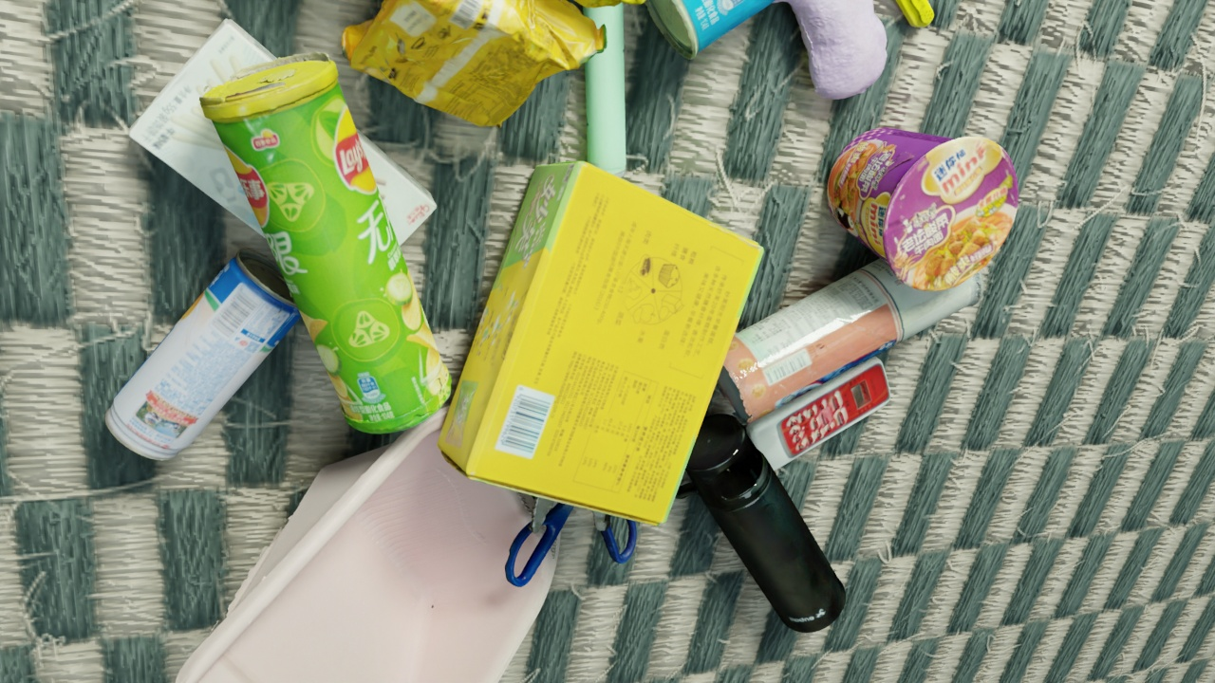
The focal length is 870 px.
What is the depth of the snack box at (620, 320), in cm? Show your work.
Edges: (650, 191), (542, 497)
Real size parallel to the image plane ≈ 22.0 cm
Apparent size = √((650 - 542)² + (497 - 191)²) = 324 px
Depth = focal length × real size / apparent size = 870 × 22.0 / 324 = 59.1 cm
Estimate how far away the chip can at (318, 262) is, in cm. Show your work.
Edges: (258, 67), (424, 420)
Real size parallel to the image plane ≈ 22.7 cm
Apparent size = √((424 - 258)² + (420 - 67)²) = 390 px
Depth = focal length × real size / apparent size = 870 × 22.7 / 390 = 50.6 cm
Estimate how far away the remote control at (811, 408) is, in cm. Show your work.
Edges: (756, 447), (886, 378)
Real size parallel to the image plane ≈ 12.9 cm
Apparent size = √((886 - 756)² + (447 - 378)²) = 147 px
Depth = focal length × real size / apparent size = 870 × 12.9 / 147 = 76.3 cm
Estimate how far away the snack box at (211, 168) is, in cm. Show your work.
Edges: (189, 58), (403, 244)
Real size parallel to the image plane ≈ 17.0 cm
Apparent size = √((403 - 189)² + (244 - 58)²) = 284 px
Depth = focal length × real size / apparent size = 870 × 17.0 / 284 = 52.1 cm
